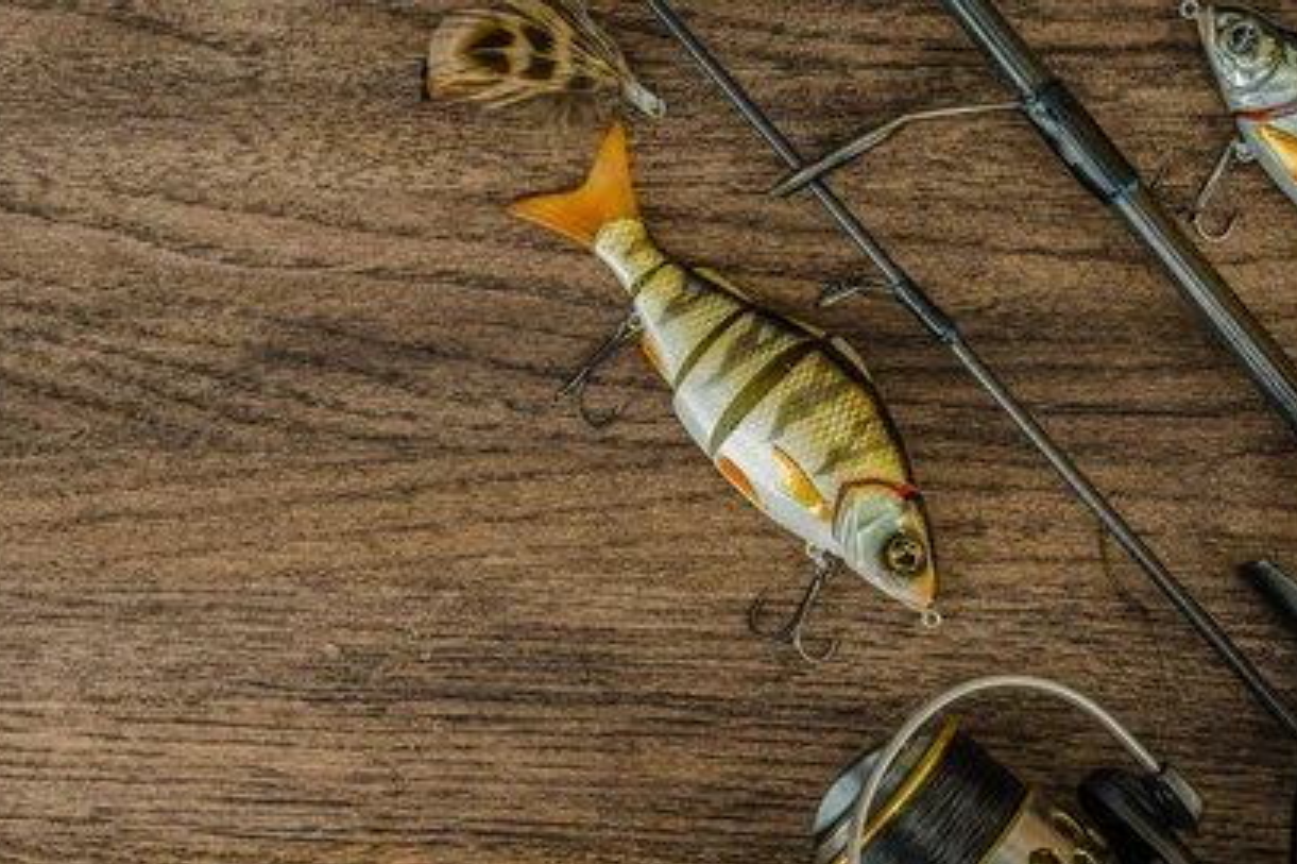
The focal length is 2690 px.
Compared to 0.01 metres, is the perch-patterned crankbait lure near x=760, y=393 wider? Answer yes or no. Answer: Yes.
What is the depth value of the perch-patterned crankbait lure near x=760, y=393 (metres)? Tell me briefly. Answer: The distance between the lens and the perch-patterned crankbait lure near x=760, y=393 is 0.489 metres.
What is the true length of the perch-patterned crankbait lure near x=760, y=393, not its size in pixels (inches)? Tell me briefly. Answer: The object referred to as the perch-patterned crankbait lure near x=760, y=393 is roughly 4.0 inches long.
